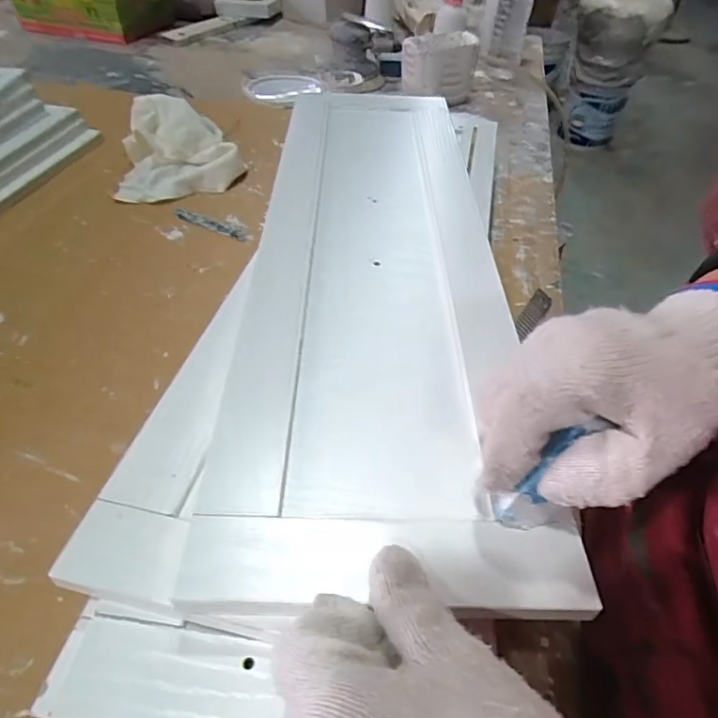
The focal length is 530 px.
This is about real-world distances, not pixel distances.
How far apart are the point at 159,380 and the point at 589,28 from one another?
8.766 feet

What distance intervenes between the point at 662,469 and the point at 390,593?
0.379 ft

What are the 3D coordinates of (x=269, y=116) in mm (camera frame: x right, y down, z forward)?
(-132, -357, 772)

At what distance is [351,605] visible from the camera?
0.211m

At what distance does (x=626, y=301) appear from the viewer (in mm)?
2074

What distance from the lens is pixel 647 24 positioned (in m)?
2.149

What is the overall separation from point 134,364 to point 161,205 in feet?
0.805

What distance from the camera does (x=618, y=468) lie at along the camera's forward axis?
0.670ft

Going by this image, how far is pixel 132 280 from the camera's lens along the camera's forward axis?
48.0 cm

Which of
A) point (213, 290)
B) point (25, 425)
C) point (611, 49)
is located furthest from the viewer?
point (611, 49)

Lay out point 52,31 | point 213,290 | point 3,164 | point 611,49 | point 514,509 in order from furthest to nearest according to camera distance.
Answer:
point 611,49, point 52,31, point 3,164, point 213,290, point 514,509

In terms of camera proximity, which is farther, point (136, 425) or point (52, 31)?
point (52, 31)

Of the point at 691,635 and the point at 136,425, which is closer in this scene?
the point at 691,635

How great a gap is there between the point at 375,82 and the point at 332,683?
0.906 m

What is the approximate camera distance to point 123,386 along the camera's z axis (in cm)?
39.2

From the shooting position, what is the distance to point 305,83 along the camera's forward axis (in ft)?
2.939

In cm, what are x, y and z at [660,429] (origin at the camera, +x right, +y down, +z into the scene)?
(11.6, 2.7, 20.3)

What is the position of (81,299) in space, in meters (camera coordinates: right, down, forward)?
(-0.241, -0.052, 0.457)

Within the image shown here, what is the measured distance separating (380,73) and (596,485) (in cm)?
87.4

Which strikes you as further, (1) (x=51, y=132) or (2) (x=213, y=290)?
(1) (x=51, y=132)

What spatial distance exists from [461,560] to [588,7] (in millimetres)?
2691

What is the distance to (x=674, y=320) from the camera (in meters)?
0.229

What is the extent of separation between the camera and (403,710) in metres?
0.153
